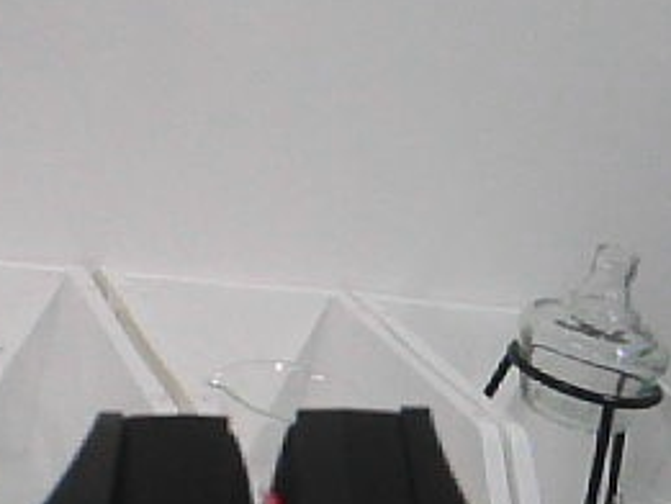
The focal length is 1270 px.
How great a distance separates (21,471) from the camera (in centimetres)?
65.0

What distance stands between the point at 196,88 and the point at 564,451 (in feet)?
0.886

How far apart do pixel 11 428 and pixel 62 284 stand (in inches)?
3.14

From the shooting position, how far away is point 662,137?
829mm

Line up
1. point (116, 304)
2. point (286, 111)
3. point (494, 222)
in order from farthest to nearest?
point (494, 222), point (286, 111), point (116, 304)

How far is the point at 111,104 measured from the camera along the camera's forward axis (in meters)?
0.670

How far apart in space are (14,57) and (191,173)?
4.71 inches

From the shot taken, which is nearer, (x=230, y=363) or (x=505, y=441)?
(x=505, y=441)

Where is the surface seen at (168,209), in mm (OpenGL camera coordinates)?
(-93, 24, -705)

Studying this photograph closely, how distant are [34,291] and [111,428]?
577 millimetres

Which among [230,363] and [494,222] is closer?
[230,363]

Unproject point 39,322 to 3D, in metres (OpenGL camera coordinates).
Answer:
(-0.157, -0.038, -0.672)

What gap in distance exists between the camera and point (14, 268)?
672mm

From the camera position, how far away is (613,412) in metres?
0.646

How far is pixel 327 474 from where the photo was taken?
0.353 ft

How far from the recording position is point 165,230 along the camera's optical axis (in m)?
0.708

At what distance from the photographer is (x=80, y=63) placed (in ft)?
2.152

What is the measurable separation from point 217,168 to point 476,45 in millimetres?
173

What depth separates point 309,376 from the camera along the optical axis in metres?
0.733

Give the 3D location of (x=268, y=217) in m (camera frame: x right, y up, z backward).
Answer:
(-0.038, 0.020, -0.732)

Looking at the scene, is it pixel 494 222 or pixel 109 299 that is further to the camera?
pixel 494 222

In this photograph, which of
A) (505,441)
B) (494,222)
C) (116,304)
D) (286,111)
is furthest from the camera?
(494,222)

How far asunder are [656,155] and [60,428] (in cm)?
42.6
